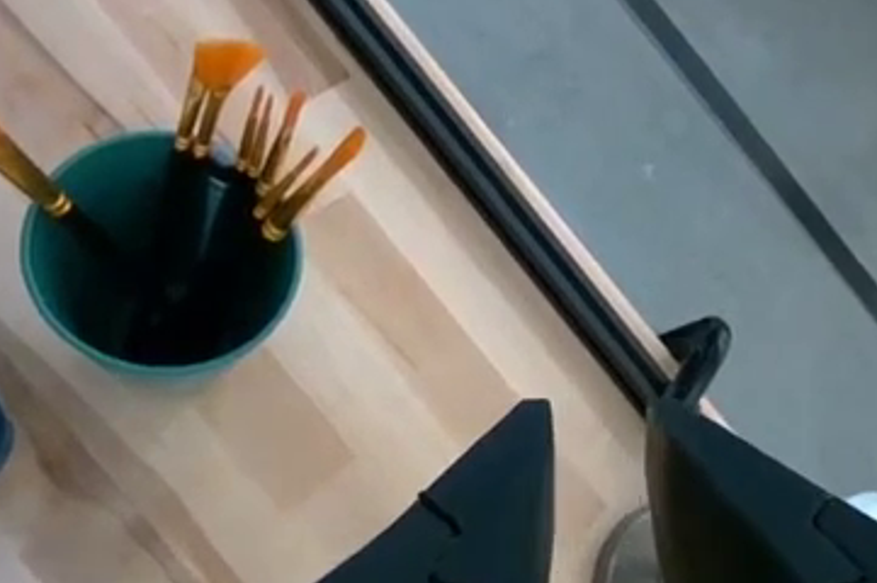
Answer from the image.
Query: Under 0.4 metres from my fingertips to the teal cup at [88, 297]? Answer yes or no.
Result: yes
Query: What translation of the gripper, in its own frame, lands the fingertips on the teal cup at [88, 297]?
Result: left by 0.181 metres / down by 0.046 metres / forward by 0.181 metres
